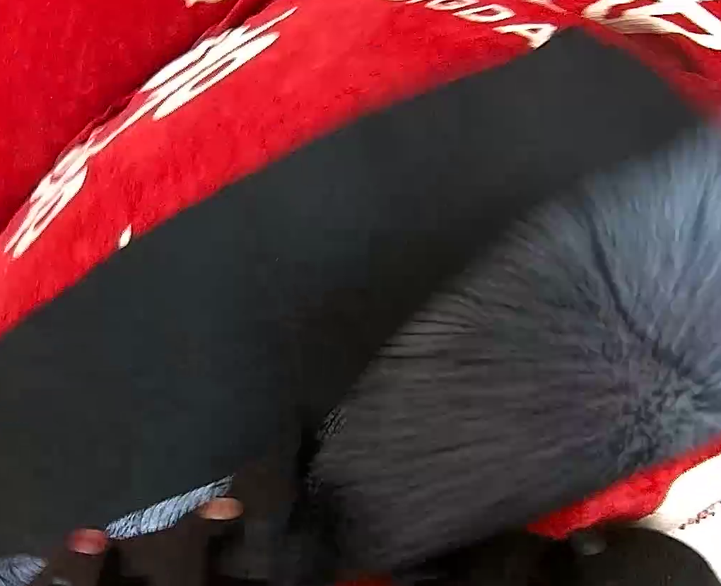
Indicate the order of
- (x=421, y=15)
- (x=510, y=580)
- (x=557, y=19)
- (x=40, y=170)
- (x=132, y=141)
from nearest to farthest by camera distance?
(x=510, y=580) → (x=557, y=19) → (x=421, y=15) → (x=132, y=141) → (x=40, y=170)

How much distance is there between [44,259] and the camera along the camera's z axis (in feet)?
0.891

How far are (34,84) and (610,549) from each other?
0.538m

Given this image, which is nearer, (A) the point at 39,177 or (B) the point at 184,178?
(B) the point at 184,178

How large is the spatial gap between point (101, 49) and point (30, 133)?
0.413ft

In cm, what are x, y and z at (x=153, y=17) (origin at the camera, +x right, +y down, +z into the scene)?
(-20.3, -28.4, 33.9)

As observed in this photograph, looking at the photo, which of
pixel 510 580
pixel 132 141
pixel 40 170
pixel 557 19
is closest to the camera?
pixel 510 580

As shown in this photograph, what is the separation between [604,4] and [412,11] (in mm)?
137

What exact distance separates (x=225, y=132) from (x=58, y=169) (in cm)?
32.8

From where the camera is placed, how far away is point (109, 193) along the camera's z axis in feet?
0.883

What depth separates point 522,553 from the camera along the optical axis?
0.061 m

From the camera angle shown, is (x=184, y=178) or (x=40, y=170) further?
(x=40, y=170)

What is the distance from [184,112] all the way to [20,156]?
27.2 cm

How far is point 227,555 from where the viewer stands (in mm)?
63

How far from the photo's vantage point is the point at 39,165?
39.2 centimetres

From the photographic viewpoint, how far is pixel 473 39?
7.90 inches

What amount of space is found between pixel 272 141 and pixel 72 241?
17.1cm

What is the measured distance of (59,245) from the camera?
10.57 inches

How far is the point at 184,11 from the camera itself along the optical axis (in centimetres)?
34.9

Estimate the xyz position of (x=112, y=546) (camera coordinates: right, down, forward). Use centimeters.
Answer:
(-4.5, 4.6, 6.0)

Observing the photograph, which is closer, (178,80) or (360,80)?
(360,80)

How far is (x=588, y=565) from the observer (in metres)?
0.053

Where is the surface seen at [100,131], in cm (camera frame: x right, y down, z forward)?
(-27.8, -18.0, 38.8)
